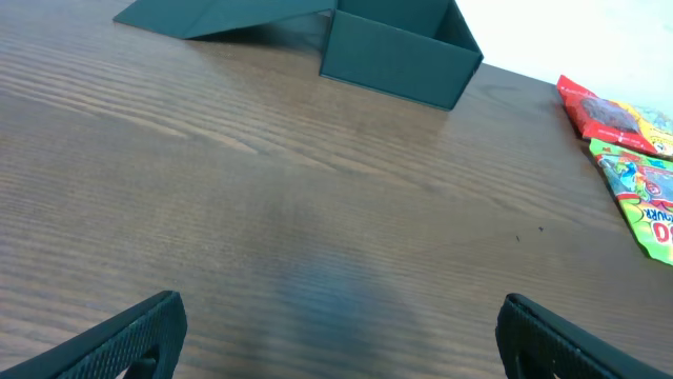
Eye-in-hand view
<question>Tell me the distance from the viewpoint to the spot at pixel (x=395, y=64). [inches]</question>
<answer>About 16.0 inches.</answer>
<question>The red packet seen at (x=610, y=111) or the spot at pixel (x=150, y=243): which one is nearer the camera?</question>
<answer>The spot at pixel (x=150, y=243).</answer>
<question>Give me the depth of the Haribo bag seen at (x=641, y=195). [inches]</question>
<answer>About 16.0 inches.</answer>
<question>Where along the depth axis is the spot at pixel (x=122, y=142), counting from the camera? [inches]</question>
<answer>About 10.9 inches.</answer>
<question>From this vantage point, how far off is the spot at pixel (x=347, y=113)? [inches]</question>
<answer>About 15.2 inches.</answer>
